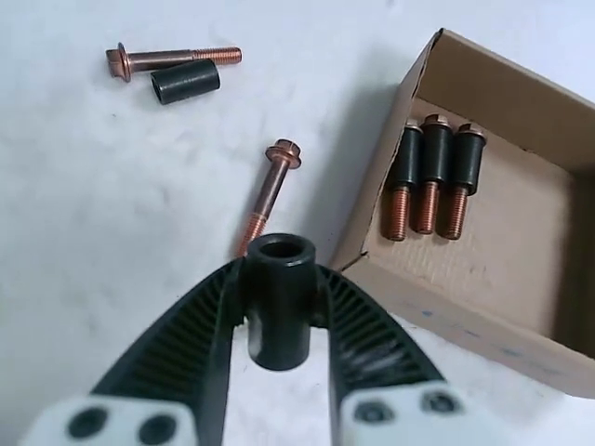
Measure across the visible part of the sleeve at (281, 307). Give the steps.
Real size ≈ 4.1 cm
Edge pixels: (273, 233), (289, 370)
Apparent size = √((289 − 273)² + (370 − 233)²) = 138 px
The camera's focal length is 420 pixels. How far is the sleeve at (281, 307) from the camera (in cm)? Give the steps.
Depth = focal length × real size / apparent size = 420 × 4.1 / 138 = 12.5 cm
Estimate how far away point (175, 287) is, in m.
0.195
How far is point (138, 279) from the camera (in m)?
0.193
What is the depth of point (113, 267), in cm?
19.3
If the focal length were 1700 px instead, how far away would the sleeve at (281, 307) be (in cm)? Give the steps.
Depth = focal length × real size / apparent size = 1700 × 4.1 / 138 = 50.5 cm
